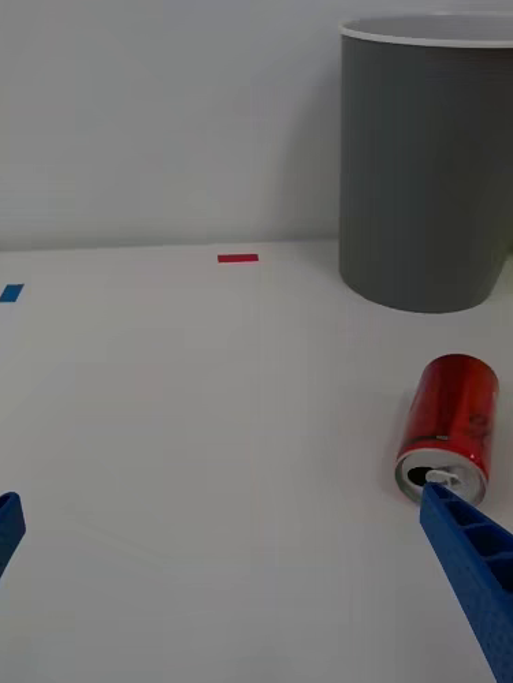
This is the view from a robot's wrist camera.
[INFO] depth at the point at (281, 682): 0.250 meters.
[INFO] 3D distance between the point at (252, 55) and the point at (4, 428): 0.418 meters.
[INFO] real distance the point at (483, 324) to the point at (281, 682): 0.363 meters.
